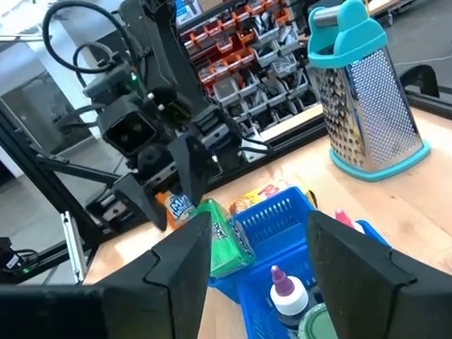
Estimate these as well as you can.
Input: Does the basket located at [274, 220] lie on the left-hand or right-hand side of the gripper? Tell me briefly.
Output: Right for the basket located at [274, 220].
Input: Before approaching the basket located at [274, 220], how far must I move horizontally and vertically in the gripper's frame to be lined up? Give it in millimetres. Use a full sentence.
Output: Move the gripper 54 millimetres to the right and 163 millimetres down.
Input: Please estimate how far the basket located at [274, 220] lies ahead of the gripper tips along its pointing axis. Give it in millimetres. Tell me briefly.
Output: 284 millimetres.
